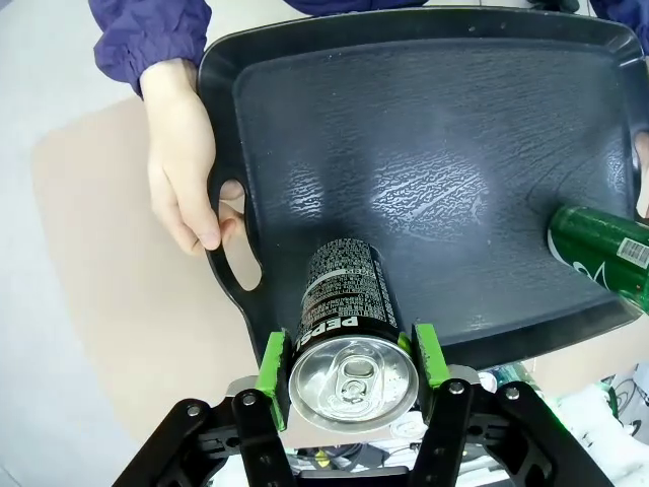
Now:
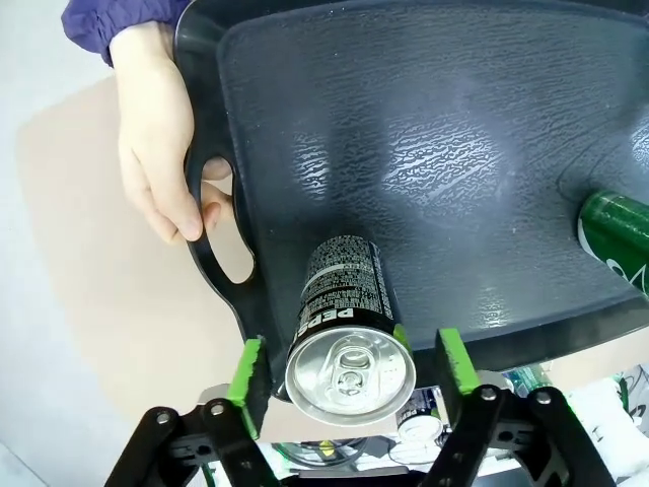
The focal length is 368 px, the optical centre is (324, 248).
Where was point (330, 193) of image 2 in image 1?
[328, 211]
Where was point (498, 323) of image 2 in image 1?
[480, 326]
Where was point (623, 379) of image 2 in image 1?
[612, 390]
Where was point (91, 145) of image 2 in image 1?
[107, 163]
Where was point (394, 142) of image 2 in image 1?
[383, 168]
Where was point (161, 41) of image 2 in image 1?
[186, 76]
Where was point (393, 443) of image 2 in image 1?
[387, 455]
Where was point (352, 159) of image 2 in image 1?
[347, 183]
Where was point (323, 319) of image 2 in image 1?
moved
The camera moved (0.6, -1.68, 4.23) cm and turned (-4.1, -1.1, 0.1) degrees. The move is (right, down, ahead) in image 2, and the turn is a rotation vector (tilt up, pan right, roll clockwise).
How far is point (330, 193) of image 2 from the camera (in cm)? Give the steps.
In image 1: (328, 211)
Lens distortion: small
Without the rotation = (328, 211) rotated by (4.1, 1.1, -0.1) degrees = (335, 184)
Shift in y = 184 - 193 = -9 px, too small to triangulate
Estimated depth ≈ 26.0 cm
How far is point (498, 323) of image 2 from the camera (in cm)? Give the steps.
In image 1: (480, 326)
Lens distortion: too large to triangulate
Estimated depth ≈ 29.1 cm
